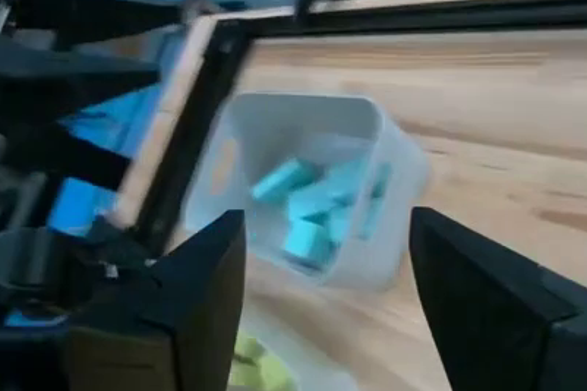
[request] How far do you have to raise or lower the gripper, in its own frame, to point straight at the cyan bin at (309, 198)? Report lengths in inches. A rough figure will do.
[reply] Down 6 in.
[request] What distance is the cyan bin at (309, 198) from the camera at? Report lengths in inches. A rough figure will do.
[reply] 17 in.
